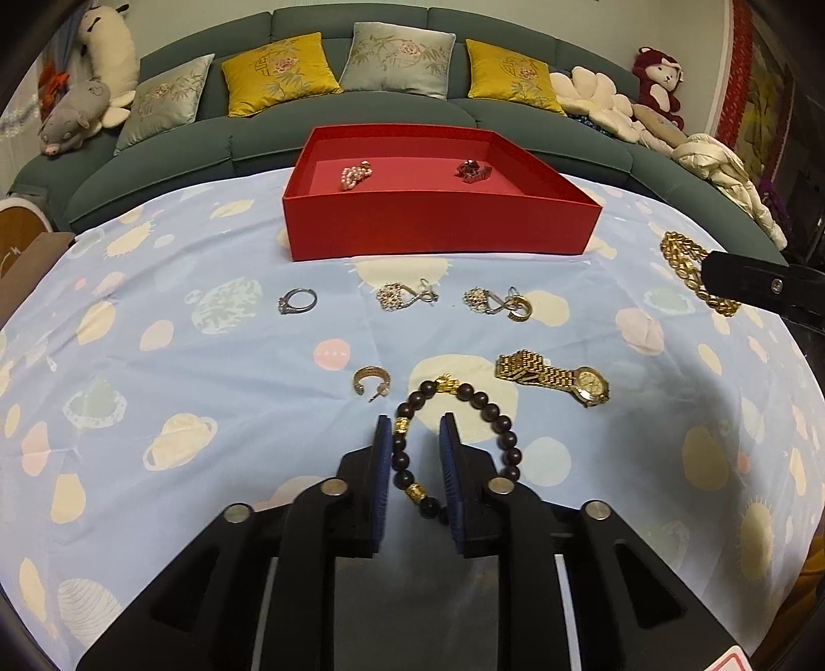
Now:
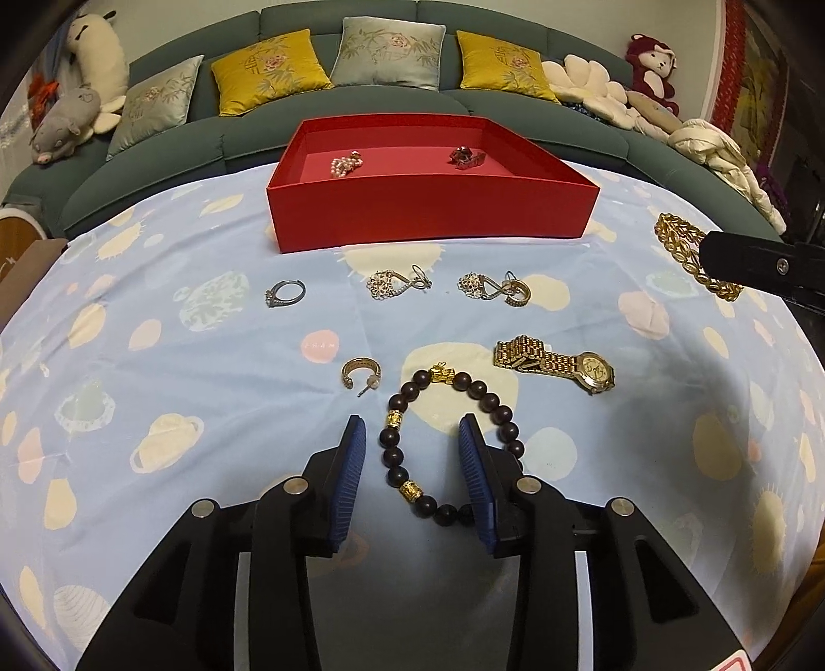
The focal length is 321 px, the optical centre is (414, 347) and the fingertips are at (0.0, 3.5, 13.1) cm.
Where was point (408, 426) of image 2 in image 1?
[415, 433]
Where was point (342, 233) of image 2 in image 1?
[352, 244]
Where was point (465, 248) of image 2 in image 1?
[471, 262]
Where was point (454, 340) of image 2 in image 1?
[458, 353]
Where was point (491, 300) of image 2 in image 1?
[494, 315]
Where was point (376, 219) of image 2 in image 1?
[387, 232]
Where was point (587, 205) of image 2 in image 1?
[589, 223]
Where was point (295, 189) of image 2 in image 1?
[309, 200]
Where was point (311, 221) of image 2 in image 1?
[323, 231]
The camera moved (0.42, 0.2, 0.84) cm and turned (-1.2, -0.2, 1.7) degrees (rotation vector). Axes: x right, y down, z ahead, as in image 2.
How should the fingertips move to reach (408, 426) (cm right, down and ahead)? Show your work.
Same point in image 1: (415, 433)
Lens distortion: small
Corrected for the turn = (415, 433) rotated by (1.2, 0.2, -1.7) degrees = (419, 426)
Parallax in x = 419 − 408 = 11 px
Pixels from centre = 419 − 414 = 5 px
Depth = (focal length × move right − pixels from centre × move ahead) ÷ parallax = (321 × 0.42 − 5 × 0.84) ÷ 11 = (134.82 − 4.2) ÷ 11 = 130.62 ÷ 11 = 11.9 cm
Right of the camera = (x − centre x) × depth ÷ focal length = (408 − 414) × 11.9 ÷ 321 = -0.2 cm
Down from the camera = (y − centre y) × depth ÷ focal length = (426 − 347) × 11.9 ÷ 321 = 2.9 cm
Offset = (right, down, depth) − fingertips = (-0.2, 2.9, 11.9) − (0.0, 3.5, 13.1) = (-0.2, -0.6, -1.2) cm
Between the fingers? yes
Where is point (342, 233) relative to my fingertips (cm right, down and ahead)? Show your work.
Same point in image 1: (352, 244)
Lens distortion: small
Corrected for the turn = (352, 244) rotated by (1.2, 0.2, -1.7) degrees = (350, 238)
Parallax in x = 350 − 342 = 8 px, too small to triangulate
Depth ≈ 19.3 cm
Right of the camera ≈ -4.6 cm
Down from the camera ≈ -7.3 cm
Offset = (right, down, depth) − fingertips = (-4.6, -7.3, 19.3) − (0.0, 3.5, 13.1) = (-4.6, -10.8, 6.2) cm
Between the fingers? no
